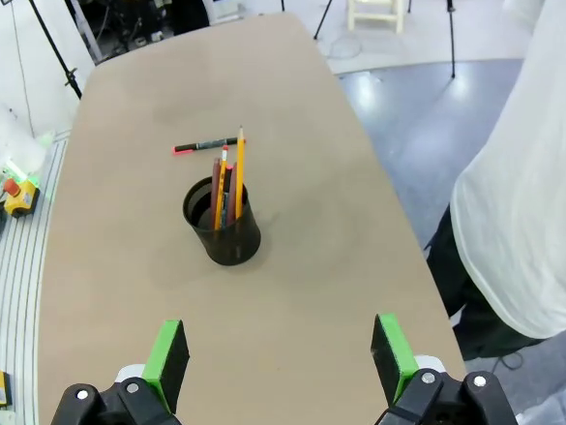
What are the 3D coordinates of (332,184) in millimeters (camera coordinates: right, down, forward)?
(76, -43, 539)

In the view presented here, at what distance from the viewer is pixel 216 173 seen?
0.43 meters

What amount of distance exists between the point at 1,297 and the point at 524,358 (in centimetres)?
176.2

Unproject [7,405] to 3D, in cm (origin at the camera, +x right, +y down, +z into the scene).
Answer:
(-56.7, 39.1, 48.1)

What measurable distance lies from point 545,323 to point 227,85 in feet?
2.46

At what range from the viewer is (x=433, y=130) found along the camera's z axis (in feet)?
6.09

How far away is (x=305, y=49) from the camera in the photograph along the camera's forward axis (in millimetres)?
756

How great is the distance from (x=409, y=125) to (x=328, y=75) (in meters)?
1.37

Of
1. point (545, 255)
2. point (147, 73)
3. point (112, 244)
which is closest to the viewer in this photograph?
point (545, 255)

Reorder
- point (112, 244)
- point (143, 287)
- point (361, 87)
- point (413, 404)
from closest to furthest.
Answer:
point (413, 404) → point (143, 287) → point (112, 244) → point (361, 87)

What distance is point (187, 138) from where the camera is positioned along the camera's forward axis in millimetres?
631

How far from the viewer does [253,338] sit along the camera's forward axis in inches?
16.63

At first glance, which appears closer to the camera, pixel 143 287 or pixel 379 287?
pixel 379 287

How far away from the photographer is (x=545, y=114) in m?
0.33

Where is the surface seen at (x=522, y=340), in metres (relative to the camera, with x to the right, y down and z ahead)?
(0.457, 0.236, 0.527)

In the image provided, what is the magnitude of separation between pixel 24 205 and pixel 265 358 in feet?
2.44

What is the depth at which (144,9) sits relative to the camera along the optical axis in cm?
244.5

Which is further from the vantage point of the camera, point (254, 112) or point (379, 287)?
point (254, 112)

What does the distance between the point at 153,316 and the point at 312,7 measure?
3095 mm

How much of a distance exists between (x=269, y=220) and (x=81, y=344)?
0.34m

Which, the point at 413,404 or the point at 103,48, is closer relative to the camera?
the point at 413,404

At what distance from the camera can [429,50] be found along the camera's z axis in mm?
2307

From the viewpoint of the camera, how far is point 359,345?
404 mm
